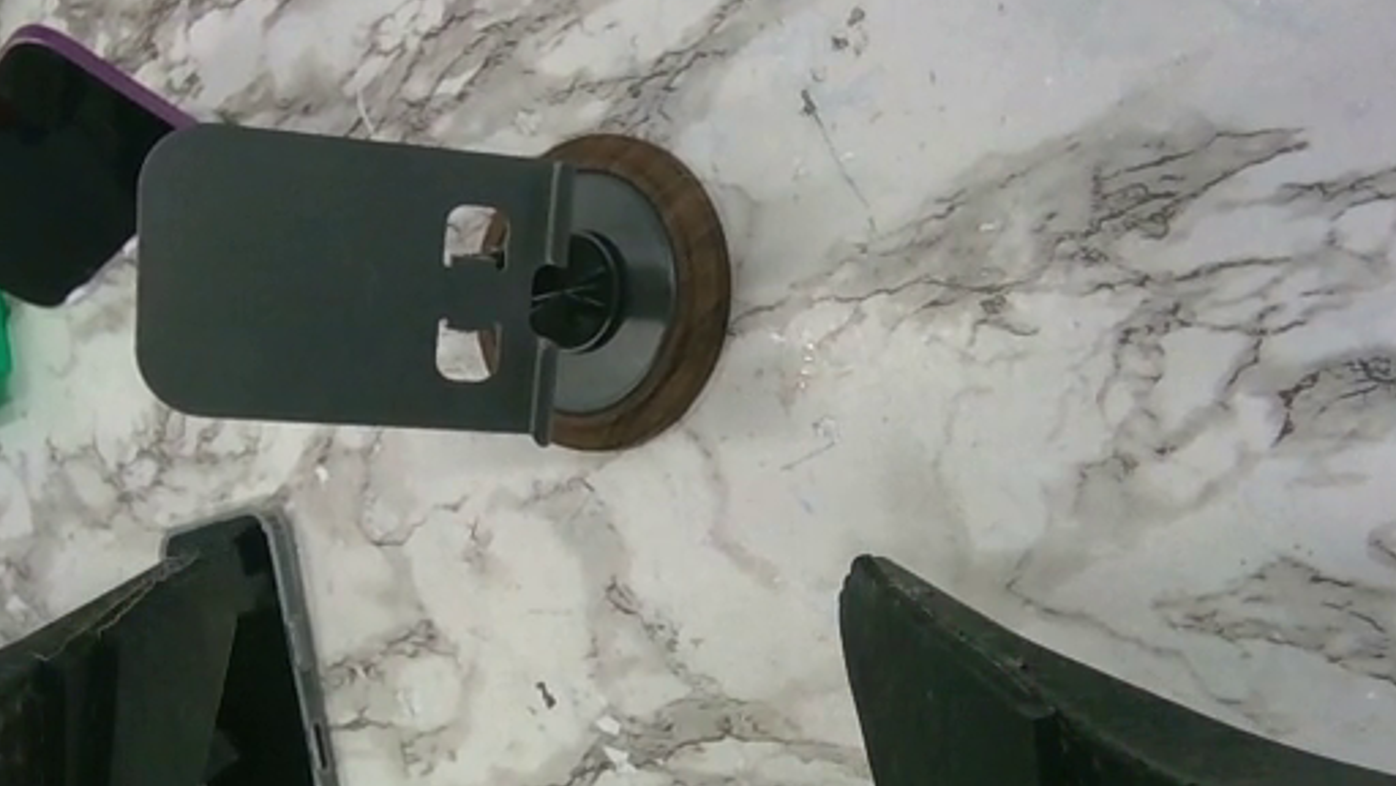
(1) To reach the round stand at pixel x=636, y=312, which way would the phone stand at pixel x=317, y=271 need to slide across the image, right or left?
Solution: Right.
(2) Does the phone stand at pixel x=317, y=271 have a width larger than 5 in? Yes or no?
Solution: No.
